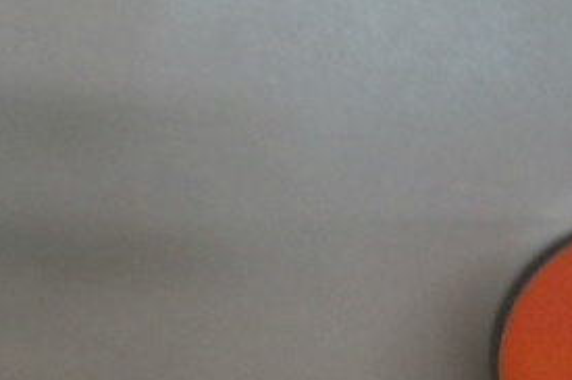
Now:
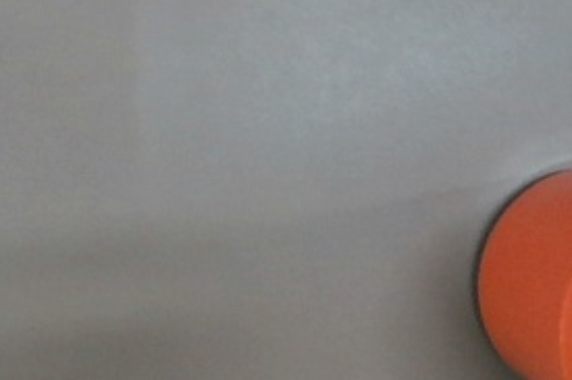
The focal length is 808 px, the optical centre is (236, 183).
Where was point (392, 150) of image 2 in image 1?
[437, 160]
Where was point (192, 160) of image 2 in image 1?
[200, 126]
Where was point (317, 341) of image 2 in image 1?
[304, 361]
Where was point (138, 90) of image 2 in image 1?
[151, 28]
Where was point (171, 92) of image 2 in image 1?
[191, 39]
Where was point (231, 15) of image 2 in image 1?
out of view
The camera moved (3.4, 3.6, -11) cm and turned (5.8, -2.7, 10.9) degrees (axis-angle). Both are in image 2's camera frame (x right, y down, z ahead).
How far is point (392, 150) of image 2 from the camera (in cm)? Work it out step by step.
Match in image 1: (437, 160)
Lens distortion: small
Corrected for the turn = (437, 160) rotated by (-5.8, 2.7, -10.9) degrees = (477, 200)
Parallax in x = 477 − 392 = 85 px
Pixels from centre = 477 − 236 = 241 px
Depth = (focal length × move right − pixels from centre × move ahead) ÷ parallax = (808 × 3.4 − 241 × (-11)) ÷ 85 = (2747.2 − (-2651)) ÷ 85 = 5398.2 ÷ 85 = 63.5 cm
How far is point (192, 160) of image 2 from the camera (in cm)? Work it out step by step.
Match in image 1: (200, 126)
Lens distortion: small
Corrected for the turn = (200, 126) rotated by (-5.8, 2.7, -10.9) degrees = (236, 212)
Parallax in y = 212 − 160 = 52 px
Pixels from centre = 212 − 183 = 29 px
Depth = (focal length × move down − pixels from centre × move ahead) ÷ parallax = (808 × 3.6 − 29 × (-11)) ÷ 52 = (2908.8 − (-319)) ÷ 52 = 3227.8 ÷ 52 = 62.1 cm
